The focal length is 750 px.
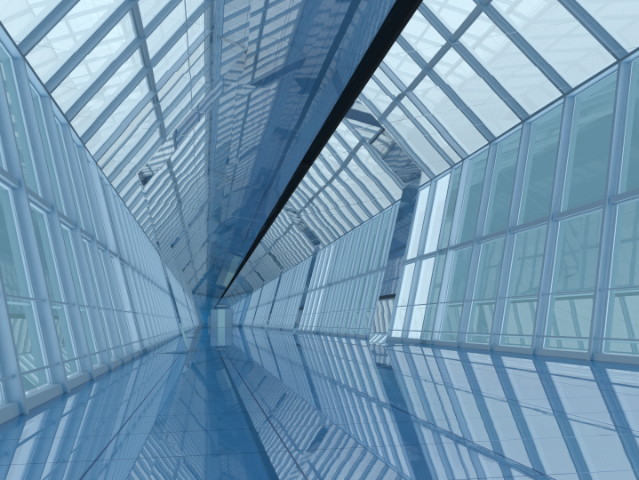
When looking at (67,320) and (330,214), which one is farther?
(67,320)

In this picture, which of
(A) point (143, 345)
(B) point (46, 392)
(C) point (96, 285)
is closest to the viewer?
(B) point (46, 392)

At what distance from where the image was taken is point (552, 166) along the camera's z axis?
121ft

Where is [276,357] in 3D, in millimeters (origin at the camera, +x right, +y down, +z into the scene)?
(-807, 2092, 15022)

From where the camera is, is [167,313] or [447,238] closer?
[167,313]

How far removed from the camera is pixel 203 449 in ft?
15.0

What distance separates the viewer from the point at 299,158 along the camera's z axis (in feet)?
48.0

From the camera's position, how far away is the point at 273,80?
397 inches

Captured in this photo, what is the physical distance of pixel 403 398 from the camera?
6.99 m

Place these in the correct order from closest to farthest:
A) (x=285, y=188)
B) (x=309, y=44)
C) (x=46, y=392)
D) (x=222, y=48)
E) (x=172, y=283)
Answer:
(x=46, y=392), (x=309, y=44), (x=222, y=48), (x=285, y=188), (x=172, y=283)

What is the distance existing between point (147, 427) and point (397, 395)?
2.55 metres

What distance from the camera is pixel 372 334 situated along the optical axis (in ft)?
70.3

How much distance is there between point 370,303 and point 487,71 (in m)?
37.8

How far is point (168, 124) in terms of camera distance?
13.5 m

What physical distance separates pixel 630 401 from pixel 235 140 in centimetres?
905

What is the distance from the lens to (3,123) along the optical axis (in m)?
8.70

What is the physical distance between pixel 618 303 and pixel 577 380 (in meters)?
28.0

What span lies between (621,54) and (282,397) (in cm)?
791

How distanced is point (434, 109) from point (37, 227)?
1361cm

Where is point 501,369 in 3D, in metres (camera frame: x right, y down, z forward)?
(2.26, 1.53, 10.22)

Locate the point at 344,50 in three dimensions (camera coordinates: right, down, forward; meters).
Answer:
(0.30, -2.18, 8.58)

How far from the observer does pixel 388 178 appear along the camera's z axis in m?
20.2

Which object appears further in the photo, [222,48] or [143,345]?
[143,345]
